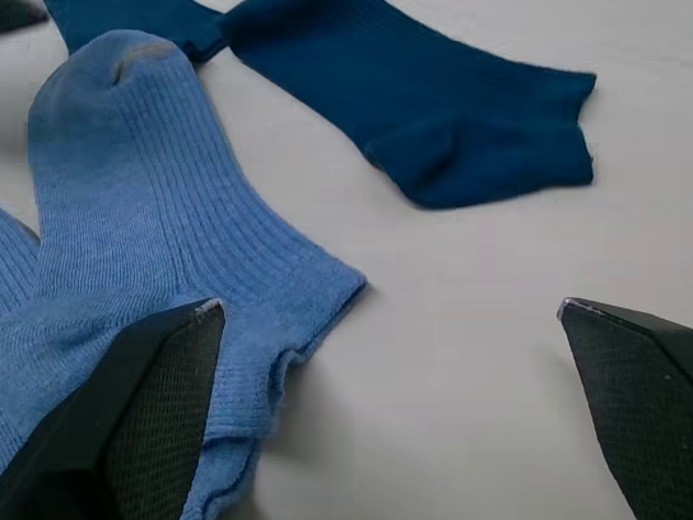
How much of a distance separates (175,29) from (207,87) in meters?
0.062

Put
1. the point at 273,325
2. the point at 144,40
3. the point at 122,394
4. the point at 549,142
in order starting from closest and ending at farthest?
1. the point at 122,394
2. the point at 273,325
3. the point at 549,142
4. the point at 144,40

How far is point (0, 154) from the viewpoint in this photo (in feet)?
0.746

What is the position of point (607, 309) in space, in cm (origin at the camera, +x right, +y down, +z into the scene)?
(4.8, 0.9, 9.0)

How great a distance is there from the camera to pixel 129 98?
0.215 m

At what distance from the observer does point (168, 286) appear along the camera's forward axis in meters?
0.159

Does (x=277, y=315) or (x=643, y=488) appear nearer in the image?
(x=643, y=488)

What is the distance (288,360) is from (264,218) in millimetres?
58

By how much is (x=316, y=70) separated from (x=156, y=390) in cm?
20.2

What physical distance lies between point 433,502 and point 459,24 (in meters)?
0.226

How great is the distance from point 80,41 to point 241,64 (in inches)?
4.09

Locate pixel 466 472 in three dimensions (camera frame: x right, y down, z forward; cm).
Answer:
(2.8, 5.0, 11.5)

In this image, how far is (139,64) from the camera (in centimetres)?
22.1

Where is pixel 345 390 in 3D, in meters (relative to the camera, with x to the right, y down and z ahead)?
(0.000, 0.036, 0.135)

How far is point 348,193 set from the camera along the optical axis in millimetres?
185

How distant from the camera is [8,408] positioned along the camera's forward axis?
134 millimetres

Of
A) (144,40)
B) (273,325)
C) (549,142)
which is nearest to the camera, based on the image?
(273,325)

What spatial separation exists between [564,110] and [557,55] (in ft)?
0.156

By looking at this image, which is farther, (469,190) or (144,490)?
(469,190)

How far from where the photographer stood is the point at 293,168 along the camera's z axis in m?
0.198

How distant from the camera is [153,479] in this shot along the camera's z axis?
6.5cm

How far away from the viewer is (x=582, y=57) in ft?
0.726
